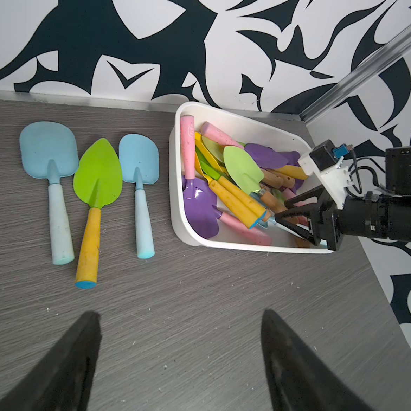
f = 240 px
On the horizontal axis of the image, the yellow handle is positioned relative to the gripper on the left.
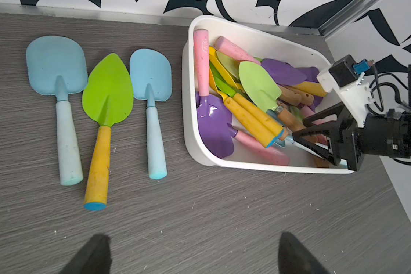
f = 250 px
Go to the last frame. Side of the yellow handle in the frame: left.
